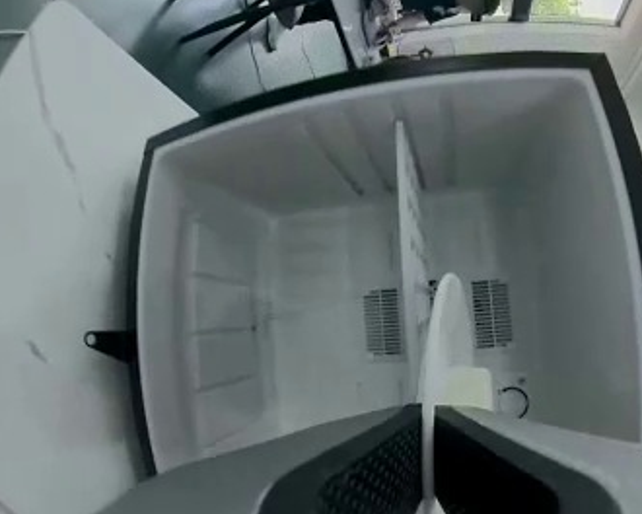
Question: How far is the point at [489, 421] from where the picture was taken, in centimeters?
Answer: Around 7.6 centimeters.

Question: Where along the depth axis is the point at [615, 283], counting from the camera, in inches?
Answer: Around 4.9 inches.

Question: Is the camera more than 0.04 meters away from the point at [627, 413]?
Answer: Yes.

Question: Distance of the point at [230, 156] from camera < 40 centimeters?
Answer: Yes.

